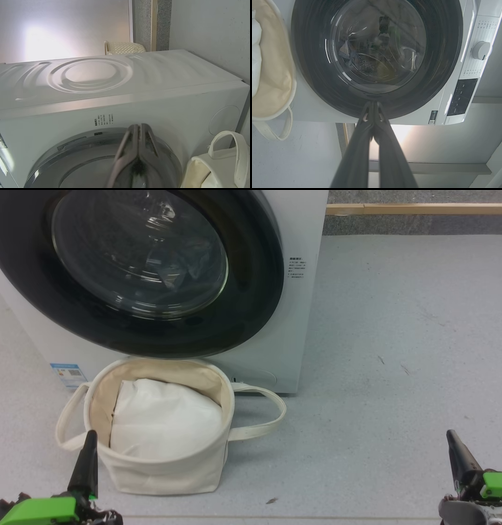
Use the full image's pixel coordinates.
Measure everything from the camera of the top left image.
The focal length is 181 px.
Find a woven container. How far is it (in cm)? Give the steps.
Location: (124, 47)
Endpoints: (104, 47), (144, 47)
Apparent span = 144 − 104 = 40 px
Real span ≈ 25.1 cm
Distance from the camera = focal length × real span / apparent span = 181 × 25.1 / 40 = 113.6 cm
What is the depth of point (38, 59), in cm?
121.8
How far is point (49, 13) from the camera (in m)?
1.12
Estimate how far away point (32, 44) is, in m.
1.17
